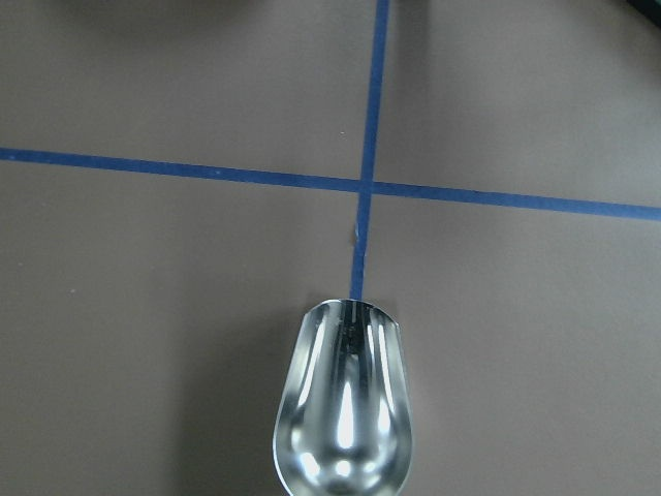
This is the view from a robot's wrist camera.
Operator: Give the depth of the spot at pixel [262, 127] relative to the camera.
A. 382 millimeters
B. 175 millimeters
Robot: A
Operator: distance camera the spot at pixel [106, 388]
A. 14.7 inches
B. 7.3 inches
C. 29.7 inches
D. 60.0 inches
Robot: A
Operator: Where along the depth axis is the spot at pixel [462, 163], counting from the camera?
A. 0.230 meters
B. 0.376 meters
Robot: B
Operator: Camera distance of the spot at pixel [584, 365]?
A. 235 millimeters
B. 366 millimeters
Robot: B
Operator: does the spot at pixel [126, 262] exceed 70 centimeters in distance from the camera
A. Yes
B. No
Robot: B
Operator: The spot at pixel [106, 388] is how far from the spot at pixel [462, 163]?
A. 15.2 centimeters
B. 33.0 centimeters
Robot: B
